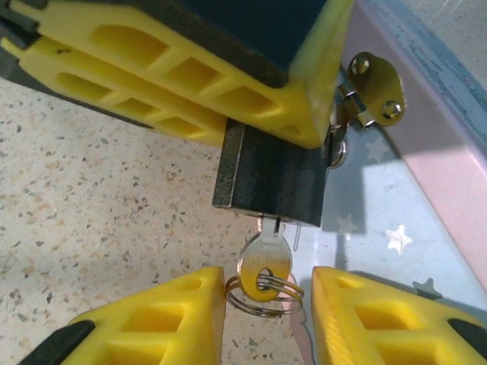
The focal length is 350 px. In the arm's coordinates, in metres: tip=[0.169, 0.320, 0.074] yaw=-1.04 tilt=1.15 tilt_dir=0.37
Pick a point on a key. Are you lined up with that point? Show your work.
Key: pixel (266, 260)
Spot straight below the gripper: (268, 285)
Error right in the picture ~ -0.005 m
Error up in the picture ~ 0.002 m
Picture right, in the arm's axes = (cos(yaw), sin(yaw)) = (cos(-1.04), sin(-1.04)) = (0.506, -0.862)
Picture up, in the arm's axes = (-sin(yaw), cos(yaw)) = (0.862, 0.506)
Move = error right * picture right + error up * picture up = -0.005 * (0.506, -0.862) + 0.002 * (0.862, 0.506) = (-0.001, 0.005) m
New position = tip + move = (0.169, 0.320) + (-0.001, 0.005) = (0.168, 0.325) m
Length of the move = sqrt((-0.001)**2 + 0.005**2) = 0.005 m
Lined up (within 0.02 m)? 0.005 < 0.02, so yes
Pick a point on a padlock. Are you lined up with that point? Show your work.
Padlock: pixel (271, 175)
Spot straight below the gripper: (268, 285)
Error right in the picture ~ -0.009 m
Error up in the picture ~ 0.016 m
Picture right, in the arm's axes = (cos(yaw), sin(yaw)) = (cos(-1.04), sin(-1.04)) = (0.506, -0.862)
Picture up, in the arm's axes = (-sin(yaw), cos(yaw)) = (0.862, 0.506)
Move = error right * picture right + error up * picture up = -0.009 * (0.506, -0.862) + 0.016 * (0.862, 0.506) = (0.009, 0.016) m
New position = tip + move = (0.169, 0.320) + (0.009, 0.016) = (0.178, 0.336) m
Length of the move = sqrt(0.009**2 + 0.016**2) = 0.018 m
Lined up (within 0.02 m)? 0.018 < 0.02, so yes
